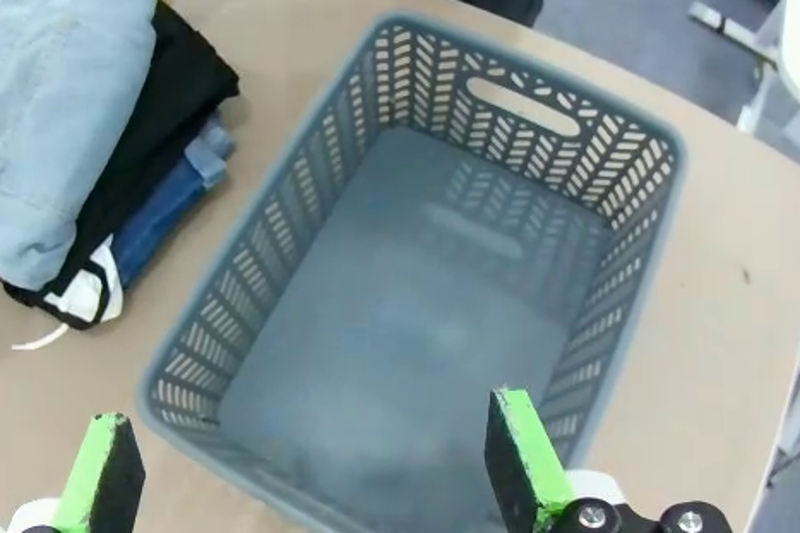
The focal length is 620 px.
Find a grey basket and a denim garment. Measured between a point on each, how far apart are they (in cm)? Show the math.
Grey basket: pixel (269, 384), depth ≈ 43.1 cm
Denim garment: pixel (45, 64), depth ≈ 39.3 cm
Offset in the image plane ≈ 27.6 cm
Depth offset = 43.1 − 39.3 = 3.8 cm
Distance = √(offset in the image plane² + depth offset²) = √(27.6² + 3.8²) = 27.9 cm
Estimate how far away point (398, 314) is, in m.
0.444
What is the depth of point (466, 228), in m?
0.465
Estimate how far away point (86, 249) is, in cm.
42.3
